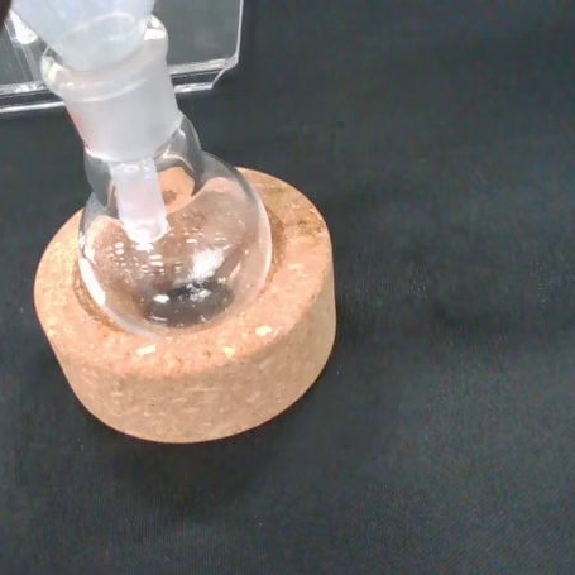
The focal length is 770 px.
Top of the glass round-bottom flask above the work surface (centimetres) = 6.6
